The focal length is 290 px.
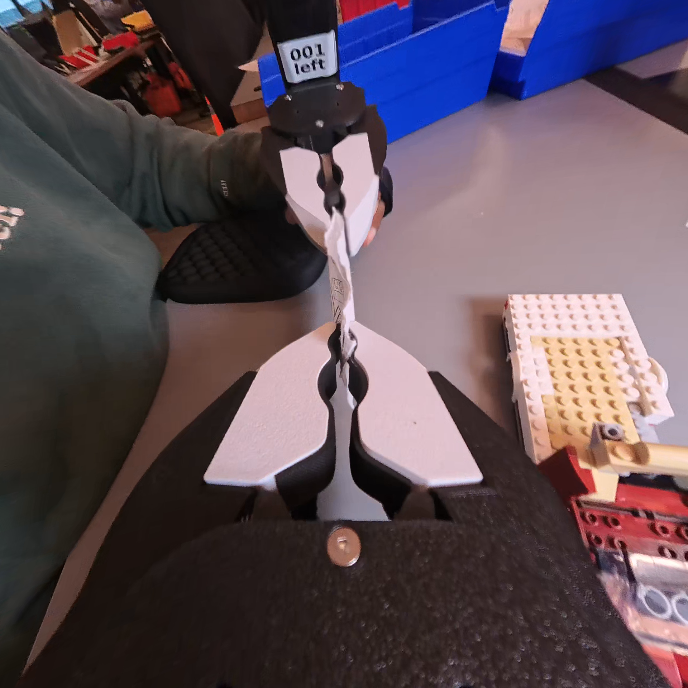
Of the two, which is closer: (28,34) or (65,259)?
(65,259)

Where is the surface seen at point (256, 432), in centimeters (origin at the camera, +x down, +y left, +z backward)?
(2.3, 2.3, -7.5)

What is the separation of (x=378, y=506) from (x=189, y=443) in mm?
129

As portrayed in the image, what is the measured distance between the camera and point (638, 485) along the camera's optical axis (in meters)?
0.11

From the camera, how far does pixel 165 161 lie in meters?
0.34

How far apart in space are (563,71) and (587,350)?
45.9 centimetres

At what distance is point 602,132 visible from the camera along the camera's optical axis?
325 mm

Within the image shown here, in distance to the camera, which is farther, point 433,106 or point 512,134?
point 433,106

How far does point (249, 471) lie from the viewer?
2.58 inches

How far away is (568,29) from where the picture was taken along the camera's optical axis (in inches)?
13.76

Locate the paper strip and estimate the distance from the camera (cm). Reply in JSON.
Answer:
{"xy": [340, 294], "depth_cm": 12.7}

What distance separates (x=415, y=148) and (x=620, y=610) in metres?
0.46

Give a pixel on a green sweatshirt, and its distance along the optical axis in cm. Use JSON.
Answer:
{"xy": [11, 219], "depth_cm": 18.9}

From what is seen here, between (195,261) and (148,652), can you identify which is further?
(195,261)

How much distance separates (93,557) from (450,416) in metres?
0.24

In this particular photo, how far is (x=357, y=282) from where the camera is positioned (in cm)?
26.9

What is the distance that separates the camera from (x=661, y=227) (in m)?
0.23

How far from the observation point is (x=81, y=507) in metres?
0.18

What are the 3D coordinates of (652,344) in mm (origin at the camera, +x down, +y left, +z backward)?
(0, -197, -184)
